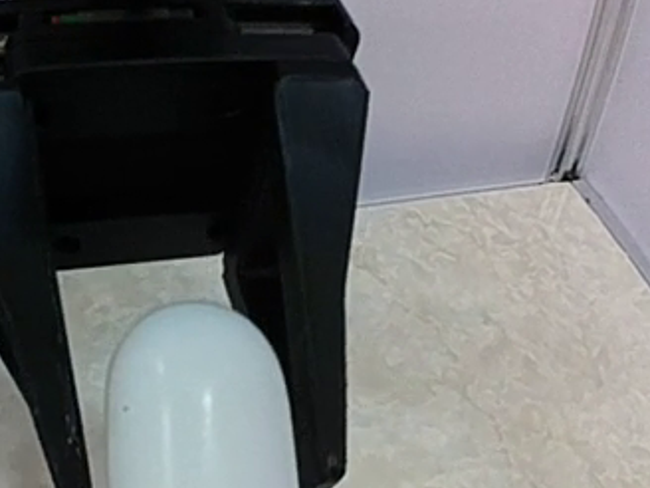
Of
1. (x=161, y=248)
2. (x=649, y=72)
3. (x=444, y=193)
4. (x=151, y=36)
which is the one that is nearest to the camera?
(x=151, y=36)

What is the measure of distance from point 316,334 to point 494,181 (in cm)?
72.8

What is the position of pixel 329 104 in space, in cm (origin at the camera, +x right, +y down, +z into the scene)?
(0.1, -2.7, 12.9)

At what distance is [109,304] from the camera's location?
0.58 meters

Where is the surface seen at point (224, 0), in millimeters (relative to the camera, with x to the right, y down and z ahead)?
(-20, -53, 140)

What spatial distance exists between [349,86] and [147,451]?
0.08 metres

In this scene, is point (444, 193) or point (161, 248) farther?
point (444, 193)

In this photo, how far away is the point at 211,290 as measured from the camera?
23.60 inches

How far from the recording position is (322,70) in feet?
0.43

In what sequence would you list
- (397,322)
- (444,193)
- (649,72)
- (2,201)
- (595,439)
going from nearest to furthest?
1. (2,201)
2. (595,439)
3. (397,322)
4. (649,72)
5. (444,193)

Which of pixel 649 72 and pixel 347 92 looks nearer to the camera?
pixel 347 92

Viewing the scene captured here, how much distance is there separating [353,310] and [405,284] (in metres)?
0.06

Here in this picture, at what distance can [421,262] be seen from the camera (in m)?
0.65

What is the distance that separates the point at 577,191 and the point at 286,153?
0.73m

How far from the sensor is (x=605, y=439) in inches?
20.17

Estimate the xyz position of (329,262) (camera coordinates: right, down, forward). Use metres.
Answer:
(0.001, 0.003, 0.121)

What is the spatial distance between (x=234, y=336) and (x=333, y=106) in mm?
59

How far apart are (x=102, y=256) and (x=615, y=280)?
606 mm

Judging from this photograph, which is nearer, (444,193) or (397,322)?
(397,322)

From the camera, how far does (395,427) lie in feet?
1.67

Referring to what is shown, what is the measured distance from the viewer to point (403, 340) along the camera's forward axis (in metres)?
0.57

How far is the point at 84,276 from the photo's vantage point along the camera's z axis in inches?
23.51

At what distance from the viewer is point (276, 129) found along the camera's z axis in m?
0.12
